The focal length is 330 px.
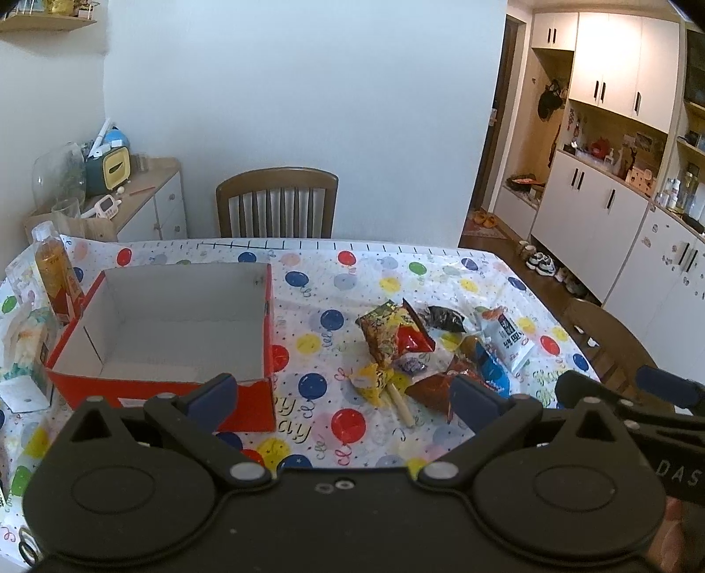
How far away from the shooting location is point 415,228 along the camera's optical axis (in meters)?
1.48

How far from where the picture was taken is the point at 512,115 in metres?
2.42

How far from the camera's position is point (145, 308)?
1.513 feet

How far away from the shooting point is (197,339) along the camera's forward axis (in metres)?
0.47

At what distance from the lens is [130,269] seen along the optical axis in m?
0.42

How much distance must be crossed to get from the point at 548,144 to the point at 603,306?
1.69m

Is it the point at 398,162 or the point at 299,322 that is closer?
the point at 299,322

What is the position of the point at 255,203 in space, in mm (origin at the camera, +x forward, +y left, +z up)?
(1132, 329, 349)

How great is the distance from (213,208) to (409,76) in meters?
0.96

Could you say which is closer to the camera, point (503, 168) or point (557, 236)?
point (557, 236)

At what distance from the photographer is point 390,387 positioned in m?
0.43

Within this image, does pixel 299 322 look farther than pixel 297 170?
No

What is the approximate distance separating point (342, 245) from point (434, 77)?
2.926 ft

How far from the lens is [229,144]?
44.25 inches

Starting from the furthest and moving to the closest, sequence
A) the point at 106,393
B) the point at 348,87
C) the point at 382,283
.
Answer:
the point at 348,87 > the point at 382,283 > the point at 106,393

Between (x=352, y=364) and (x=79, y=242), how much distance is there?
65.8 centimetres

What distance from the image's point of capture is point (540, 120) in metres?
2.41

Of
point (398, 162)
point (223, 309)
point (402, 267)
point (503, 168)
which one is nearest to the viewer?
point (223, 309)

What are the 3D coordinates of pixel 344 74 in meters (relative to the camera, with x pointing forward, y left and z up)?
(1.019, 0.005, 0.840)

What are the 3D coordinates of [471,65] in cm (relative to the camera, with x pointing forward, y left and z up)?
(101.4, -51.0, 95.7)

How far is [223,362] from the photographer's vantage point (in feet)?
1.44

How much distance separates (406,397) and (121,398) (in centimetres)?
35.8

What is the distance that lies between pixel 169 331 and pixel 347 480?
496mm
